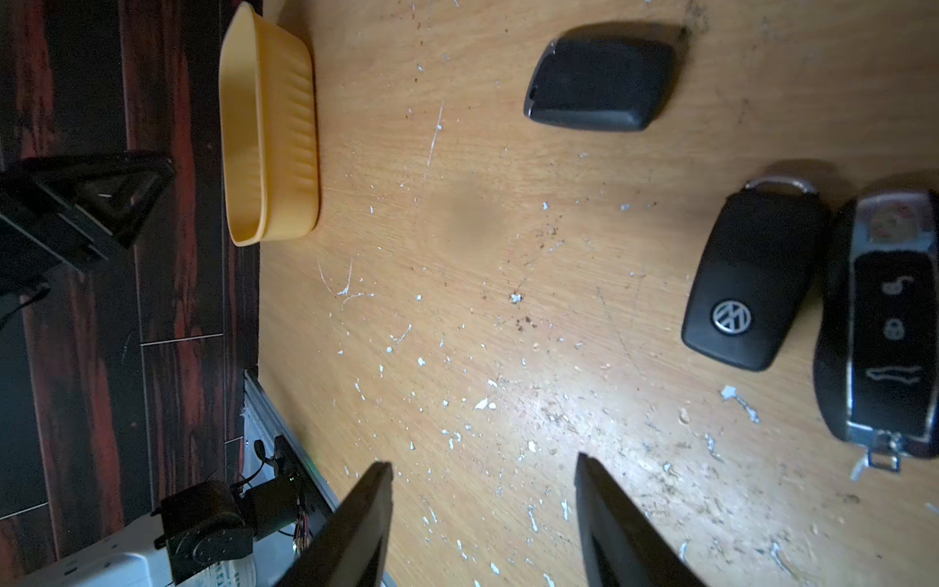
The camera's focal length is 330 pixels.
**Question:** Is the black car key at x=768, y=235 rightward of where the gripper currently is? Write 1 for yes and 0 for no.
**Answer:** 1

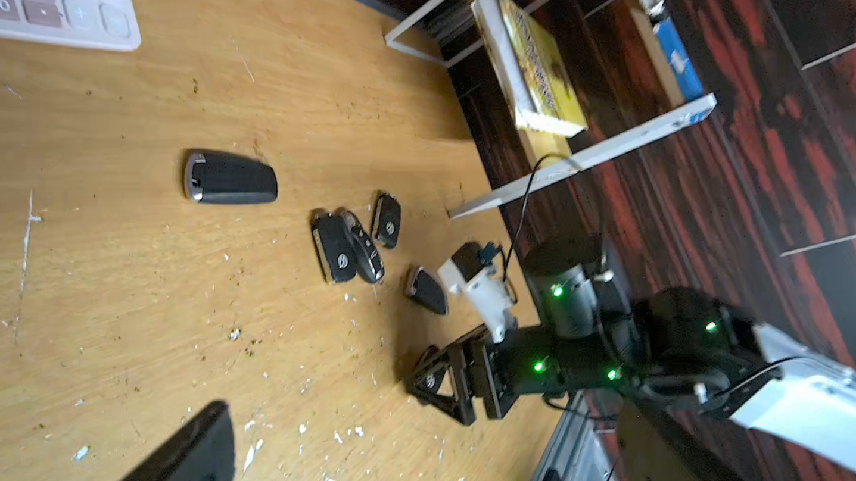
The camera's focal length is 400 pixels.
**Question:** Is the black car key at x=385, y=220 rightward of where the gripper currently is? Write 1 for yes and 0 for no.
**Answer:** 0

